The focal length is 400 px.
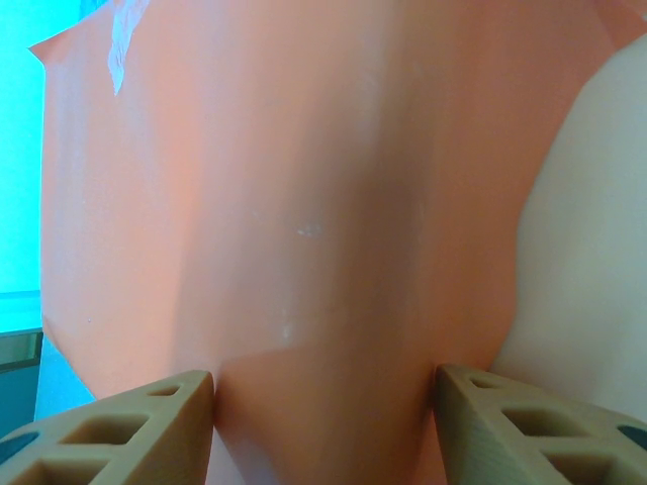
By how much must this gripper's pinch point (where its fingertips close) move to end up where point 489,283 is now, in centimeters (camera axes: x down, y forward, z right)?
(-2.3, 0.3, 4.1)

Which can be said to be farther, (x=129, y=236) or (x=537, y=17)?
(x=129, y=236)

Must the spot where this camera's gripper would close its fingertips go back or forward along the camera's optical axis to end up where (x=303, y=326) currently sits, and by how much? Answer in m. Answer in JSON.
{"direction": "back", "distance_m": 0.020}

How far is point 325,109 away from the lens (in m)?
0.072

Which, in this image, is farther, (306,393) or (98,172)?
(98,172)

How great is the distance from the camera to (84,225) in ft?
0.487

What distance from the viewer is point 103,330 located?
136 millimetres

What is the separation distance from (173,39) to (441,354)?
10.2 cm

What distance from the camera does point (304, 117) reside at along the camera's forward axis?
7.4 centimetres

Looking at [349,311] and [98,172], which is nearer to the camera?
[349,311]

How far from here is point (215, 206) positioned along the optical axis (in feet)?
0.293

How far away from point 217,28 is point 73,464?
86 mm

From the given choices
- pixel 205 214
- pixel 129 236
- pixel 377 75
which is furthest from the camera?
pixel 129 236

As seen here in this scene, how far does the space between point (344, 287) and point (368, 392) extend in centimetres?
2.1

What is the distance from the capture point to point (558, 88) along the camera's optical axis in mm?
90

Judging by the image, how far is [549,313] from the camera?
0.105m

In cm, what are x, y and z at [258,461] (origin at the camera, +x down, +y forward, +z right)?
(4.6, 8.1, -1.3)

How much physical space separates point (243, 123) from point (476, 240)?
0.057 metres

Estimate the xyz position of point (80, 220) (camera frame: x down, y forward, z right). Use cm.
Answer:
(-0.7, 15.2, -9.3)

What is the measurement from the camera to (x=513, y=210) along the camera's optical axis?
0.093 metres

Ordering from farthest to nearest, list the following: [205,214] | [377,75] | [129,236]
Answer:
[129,236] > [205,214] > [377,75]

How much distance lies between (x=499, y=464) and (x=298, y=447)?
0.036m

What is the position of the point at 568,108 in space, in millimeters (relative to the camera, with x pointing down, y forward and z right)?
(-32, 96, 62)

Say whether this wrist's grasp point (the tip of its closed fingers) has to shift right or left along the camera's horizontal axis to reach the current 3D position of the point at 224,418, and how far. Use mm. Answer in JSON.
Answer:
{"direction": "left", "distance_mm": 22}

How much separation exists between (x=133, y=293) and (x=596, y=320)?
0.128 metres

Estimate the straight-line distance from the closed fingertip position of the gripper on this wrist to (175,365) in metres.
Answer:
0.040

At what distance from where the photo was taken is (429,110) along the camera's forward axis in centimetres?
7.2
